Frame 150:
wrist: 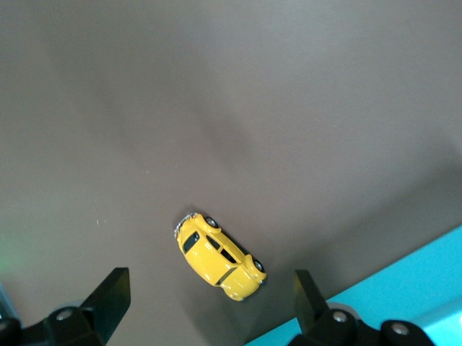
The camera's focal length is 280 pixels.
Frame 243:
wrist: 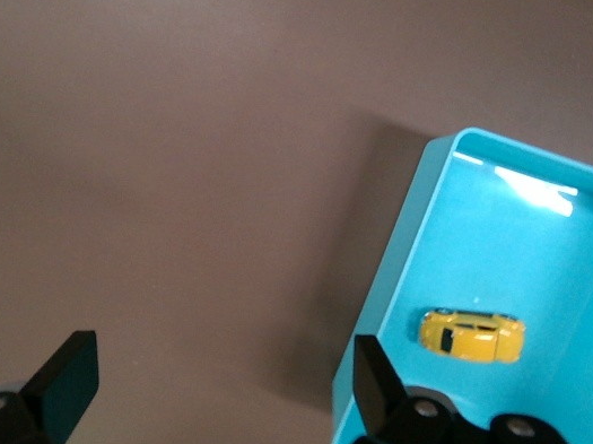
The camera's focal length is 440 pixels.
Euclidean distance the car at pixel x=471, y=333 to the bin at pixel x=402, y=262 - 136 mm
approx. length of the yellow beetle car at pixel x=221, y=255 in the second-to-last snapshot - 110 mm
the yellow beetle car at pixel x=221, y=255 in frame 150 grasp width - 50 mm
